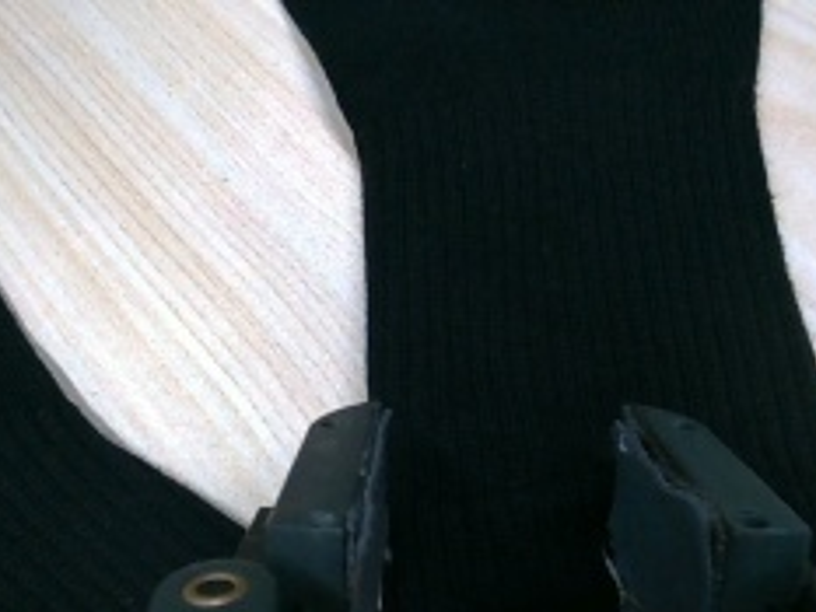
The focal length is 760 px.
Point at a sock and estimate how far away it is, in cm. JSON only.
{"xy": [579, 292], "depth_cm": 11.9}
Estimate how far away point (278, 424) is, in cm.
12.8
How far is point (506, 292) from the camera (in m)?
0.119
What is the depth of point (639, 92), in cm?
14.8
